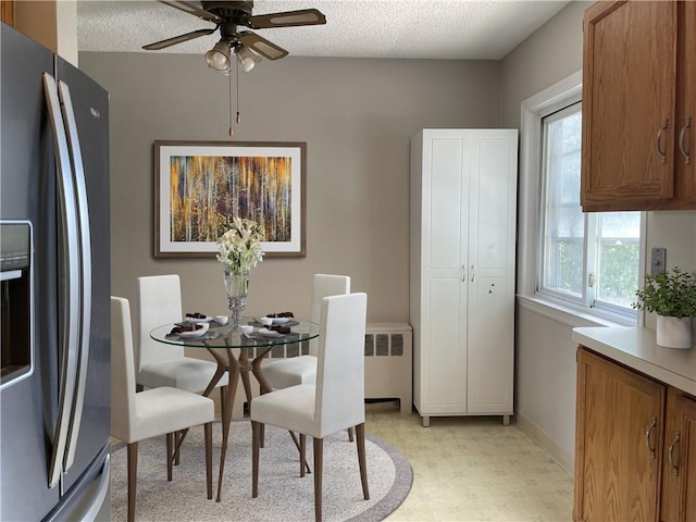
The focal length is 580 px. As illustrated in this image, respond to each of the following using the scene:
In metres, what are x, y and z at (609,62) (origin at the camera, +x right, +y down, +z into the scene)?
(0.98, -0.74, 2.17)

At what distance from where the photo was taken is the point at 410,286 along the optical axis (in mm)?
4504

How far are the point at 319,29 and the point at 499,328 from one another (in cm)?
236

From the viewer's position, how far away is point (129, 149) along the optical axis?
435 cm

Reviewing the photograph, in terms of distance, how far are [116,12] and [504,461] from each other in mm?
3524

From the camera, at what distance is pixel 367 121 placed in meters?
4.48

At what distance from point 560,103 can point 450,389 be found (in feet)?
6.62

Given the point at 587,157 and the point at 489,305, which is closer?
the point at 587,157

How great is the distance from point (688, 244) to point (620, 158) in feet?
1.49

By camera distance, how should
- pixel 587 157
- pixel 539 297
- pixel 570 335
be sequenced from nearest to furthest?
pixel 587 157
pixel 570 335
pixel 539 297

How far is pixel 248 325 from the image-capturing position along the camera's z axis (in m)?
3.38

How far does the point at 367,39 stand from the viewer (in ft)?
13.1

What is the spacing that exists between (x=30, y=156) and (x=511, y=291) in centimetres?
344

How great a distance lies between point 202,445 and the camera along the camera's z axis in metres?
3.69

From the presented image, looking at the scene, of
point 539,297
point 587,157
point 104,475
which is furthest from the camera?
point 539,297

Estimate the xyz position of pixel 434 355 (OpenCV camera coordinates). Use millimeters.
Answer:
(604, 657, 4062)

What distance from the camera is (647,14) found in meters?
1.92

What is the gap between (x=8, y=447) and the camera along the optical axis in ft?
3.34

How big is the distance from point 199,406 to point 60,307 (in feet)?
6.04

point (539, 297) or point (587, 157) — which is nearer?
point (587, 157)

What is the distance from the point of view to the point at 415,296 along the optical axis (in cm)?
424

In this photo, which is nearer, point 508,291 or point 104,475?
point 104,475

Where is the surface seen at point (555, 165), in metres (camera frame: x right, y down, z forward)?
(1.33, -0.61, 3.74)
